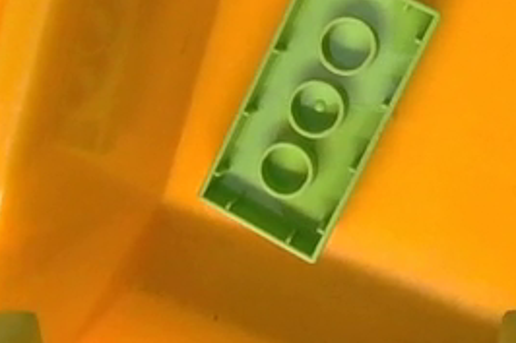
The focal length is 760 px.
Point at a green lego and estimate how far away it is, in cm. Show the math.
Position in the image: (352, 37)
Endpoints: (256, 78), (378, 138)
Size in the image = √((378 − 256)² + (138 − 78)²) = 136 px
Actual size ≈ 3.1 cm
Distance from the camera = focal length × actual size / size in the image = 760 × 3.1 / 136 = 17.3 cm
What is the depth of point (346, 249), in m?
0.185
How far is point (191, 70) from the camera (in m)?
0.186
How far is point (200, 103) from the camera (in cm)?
19.3
